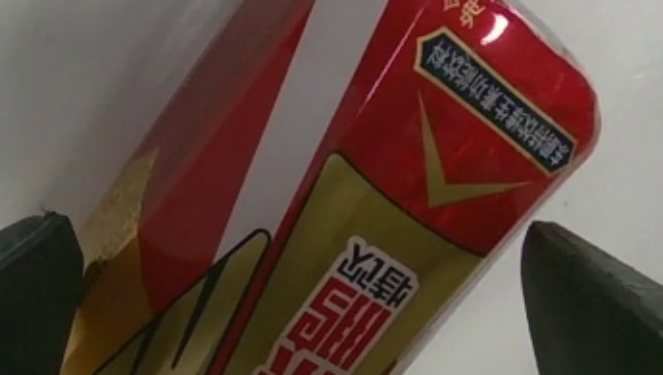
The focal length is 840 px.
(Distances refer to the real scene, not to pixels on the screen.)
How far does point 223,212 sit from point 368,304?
0.03m

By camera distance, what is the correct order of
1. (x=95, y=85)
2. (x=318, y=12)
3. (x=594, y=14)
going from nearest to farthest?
(x=318, y=12) → (x=95, y=85) → (x=594, y=14)

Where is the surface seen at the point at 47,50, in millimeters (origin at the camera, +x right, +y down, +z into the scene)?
(-61, -29, 177)

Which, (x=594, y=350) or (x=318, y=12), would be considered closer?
(x=594, y=350)

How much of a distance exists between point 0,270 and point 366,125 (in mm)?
59

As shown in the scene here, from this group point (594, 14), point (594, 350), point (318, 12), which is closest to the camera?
point (594, 350)

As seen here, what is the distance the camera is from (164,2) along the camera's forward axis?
182 millimetres

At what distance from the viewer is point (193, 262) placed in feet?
0.47

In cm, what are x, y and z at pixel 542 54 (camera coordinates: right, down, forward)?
(3.6, -2.3, 14.1)

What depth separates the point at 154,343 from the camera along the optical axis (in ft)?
0.48

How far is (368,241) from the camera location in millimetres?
142

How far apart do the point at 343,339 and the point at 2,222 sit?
0.09 m

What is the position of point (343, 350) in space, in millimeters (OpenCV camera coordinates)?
(2, 29, 149)

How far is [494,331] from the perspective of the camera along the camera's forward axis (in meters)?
0.24

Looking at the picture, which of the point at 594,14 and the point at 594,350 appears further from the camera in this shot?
the point at 594,14

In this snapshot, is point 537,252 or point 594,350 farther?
point 537,252

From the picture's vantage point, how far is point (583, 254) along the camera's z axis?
120mm

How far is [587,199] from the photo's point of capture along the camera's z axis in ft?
0.78

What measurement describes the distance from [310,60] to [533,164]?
0.04m

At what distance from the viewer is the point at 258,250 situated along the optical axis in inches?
5.55

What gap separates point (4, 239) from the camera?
12.7 cm

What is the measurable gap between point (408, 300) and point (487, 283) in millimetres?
94

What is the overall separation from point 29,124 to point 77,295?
50mm
